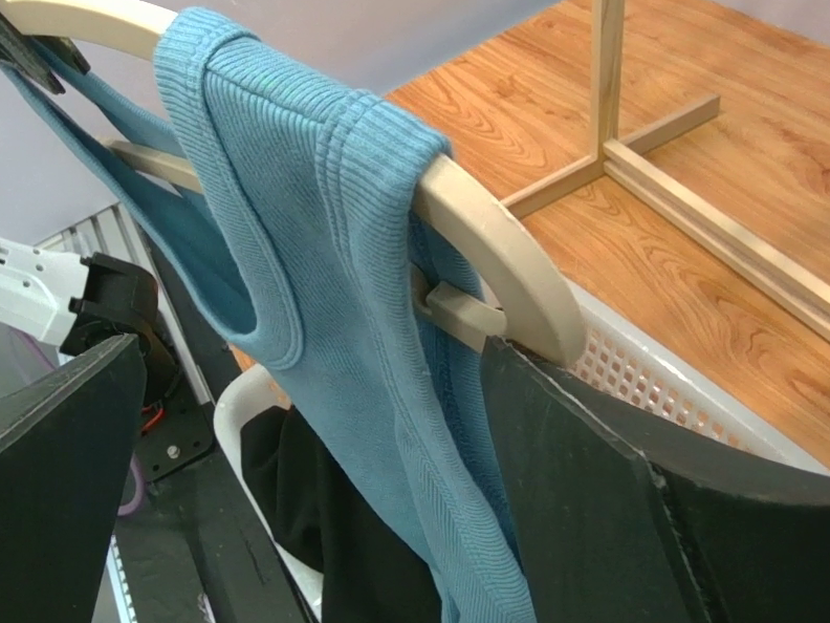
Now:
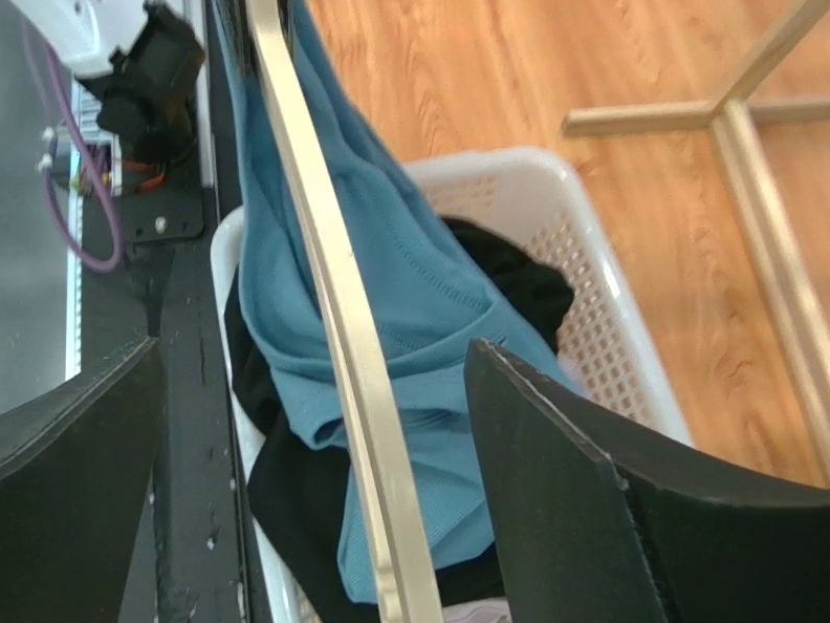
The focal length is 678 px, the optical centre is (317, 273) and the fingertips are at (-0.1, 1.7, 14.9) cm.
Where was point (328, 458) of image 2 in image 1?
[388, 557]
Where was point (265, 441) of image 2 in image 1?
[323, 574]
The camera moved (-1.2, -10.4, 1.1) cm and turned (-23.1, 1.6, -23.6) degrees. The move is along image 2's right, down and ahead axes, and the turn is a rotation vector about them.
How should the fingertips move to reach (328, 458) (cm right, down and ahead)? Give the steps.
Match in image 1: (388, 557)
Lens distortion: small
Corrected for the turn = (388, 557) rotated by (23.1, -1.6, 23.6) degrees = (308, 276)
Parallax in y = 276 − 458 = -182 px
Pixels from centre = 276 − 273 = 3 px
Depth = (focal length × move down − pixels from centre × move ahead) / parallax = (678 × (-10.4) − 3 × 1.1) / (-182) = (-7051.2 − 3.3) / (-182) = -7054.5 / (-182) = 38.8 cm
Right of the camera = (x − centre x) × depth / focal length = (328 − 317) × 38.8 / 678 = 0.6 cm
Down from the camera = (y − centre y) × depth / focal length = (458 − 273) × 38.8 / 678 = 10.6 cm
From the fingertips = (right, down, depth) − fingertips = (0.6, 10.6, 38.8) − (-0.1, 1.7, 14.9) = (0.7, 8.9, 23.9) cm
Between the fingers? no
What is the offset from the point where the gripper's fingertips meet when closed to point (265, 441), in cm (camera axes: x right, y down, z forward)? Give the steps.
Match in image 1: (323, 574)
Lens distortion: small
Corrected for the turn = (323, 574) rotated by (23.1, -1.6, 23.6) degrees = (247, 266)
Parallax in y = 266 − 441 = -175 px
Pixels from centre = 266 − 273 = -7 px
Depth = (focal length × move down − pixels from centre × move ahead) / parallax = (678 × (-10.4) − (-7) × 1.1) / (-175) = (-7051.2 − (-7.7)) / (-175) = -7043.5 / (-175) = 40.2 cm
Right of the camera = (x − centre x) × depth / focal length = (265 − 317) × 40.2 / 678 = -3.1 cm
Down from the camera = (y − centre y) × depth / focal length = (441 − 273) × 40.2 / 678 = 10.0 cm
From the fingertips = (right, down, depth) − fingertips = (-3.1, 10.0, 40.2) − (-0.1, 1.7, 14.9) = (-3.0, 8.3, 25.3) cm
Between the fingers? no
